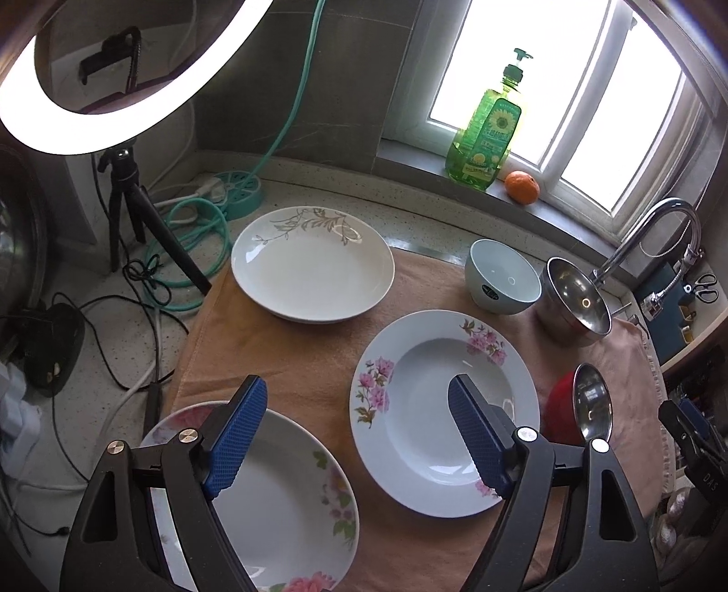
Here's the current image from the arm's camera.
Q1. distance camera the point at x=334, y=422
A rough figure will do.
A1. about 23 cm

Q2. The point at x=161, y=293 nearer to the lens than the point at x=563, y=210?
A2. yes

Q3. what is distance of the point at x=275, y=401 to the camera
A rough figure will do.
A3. about 22 cm

